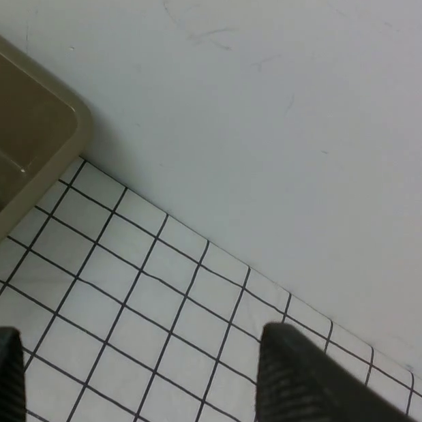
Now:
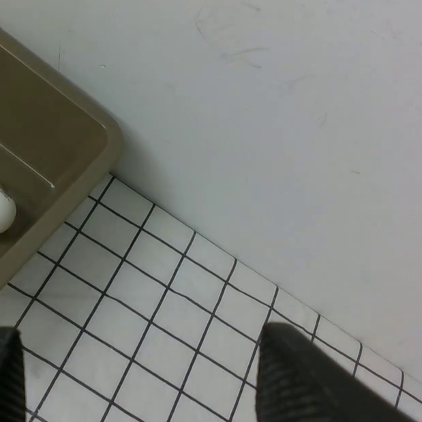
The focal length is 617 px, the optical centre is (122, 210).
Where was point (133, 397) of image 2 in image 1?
[107, 379]
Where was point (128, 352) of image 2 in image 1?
[102, 335]
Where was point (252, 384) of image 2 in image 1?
[227, 365]
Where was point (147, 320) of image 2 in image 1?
[120, 303]
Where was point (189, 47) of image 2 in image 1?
[157, 28]
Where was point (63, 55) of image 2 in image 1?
[30, 37]
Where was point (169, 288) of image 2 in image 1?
[142, 270]
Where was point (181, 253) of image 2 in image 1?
[154, 236]
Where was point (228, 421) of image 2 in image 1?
[201, 400]
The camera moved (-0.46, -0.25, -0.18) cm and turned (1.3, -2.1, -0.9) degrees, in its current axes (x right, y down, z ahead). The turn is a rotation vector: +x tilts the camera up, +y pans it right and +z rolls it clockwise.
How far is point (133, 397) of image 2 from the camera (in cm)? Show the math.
In image 1: (107, 379)
Lens distortion: small
Corrected for the turn = (107, 379) rotated by (-1.3, 2.1, 0.9) degrees = (127, 394)
Parallax in x = 127 - 133 = -6 px, too small to triangulate
Depth by eye ~ 49.3 cm
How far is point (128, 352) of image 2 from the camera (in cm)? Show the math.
In image 1: (102, 335)
Lens distortion: small
Corrected for the turn = (102, 335) rotated by (-1.3, 2.1, 0.9) degrees = (122, 349)
Parallax in x = 122 - 128 = -6 px, too small to triangulate
Depth by eye ~ 51.2 cm
